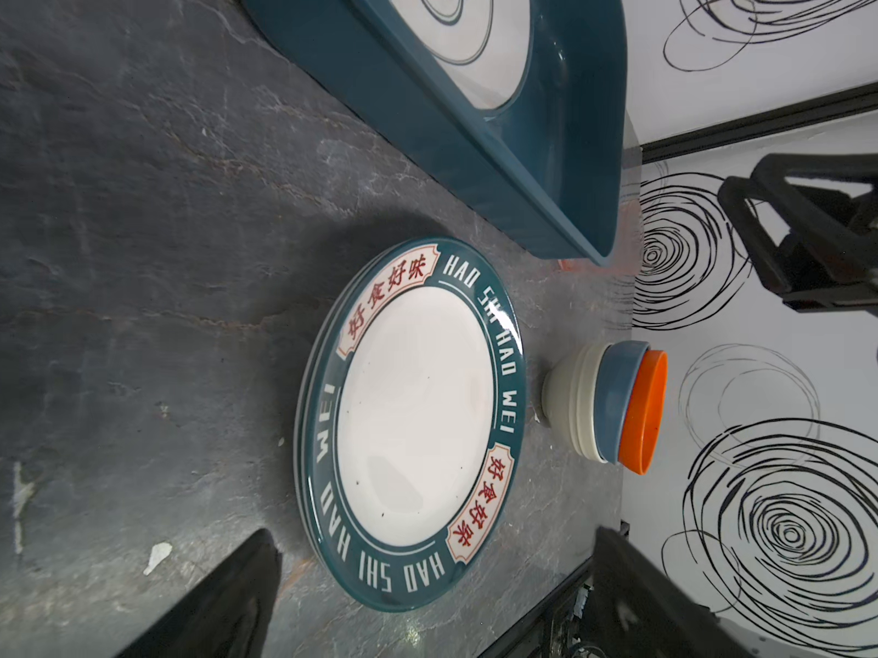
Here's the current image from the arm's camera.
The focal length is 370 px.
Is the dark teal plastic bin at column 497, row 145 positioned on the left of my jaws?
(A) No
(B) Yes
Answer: (A)
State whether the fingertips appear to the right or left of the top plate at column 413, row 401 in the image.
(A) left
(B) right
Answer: (B)
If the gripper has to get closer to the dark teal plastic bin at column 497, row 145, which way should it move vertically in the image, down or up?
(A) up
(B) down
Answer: (A)
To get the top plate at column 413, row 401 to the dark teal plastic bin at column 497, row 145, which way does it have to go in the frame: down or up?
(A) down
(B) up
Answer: (B)
